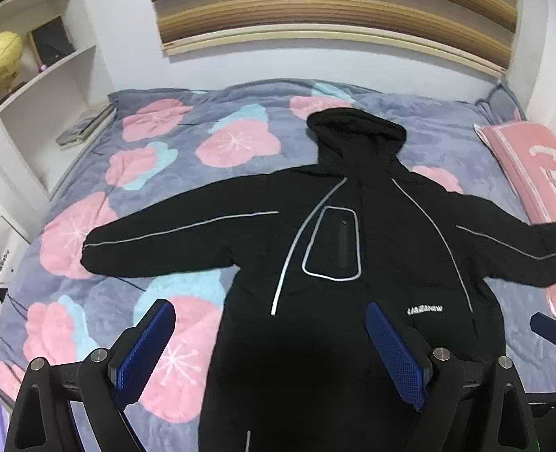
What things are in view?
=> A black jacket on a floral bedspread, a window blind, white shelves with a few items, and two gripper arms.
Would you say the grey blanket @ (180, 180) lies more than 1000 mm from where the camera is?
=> No
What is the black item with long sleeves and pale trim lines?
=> A jacket
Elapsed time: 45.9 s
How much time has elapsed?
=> 45.9 s
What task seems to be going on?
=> Probably folding a jacket
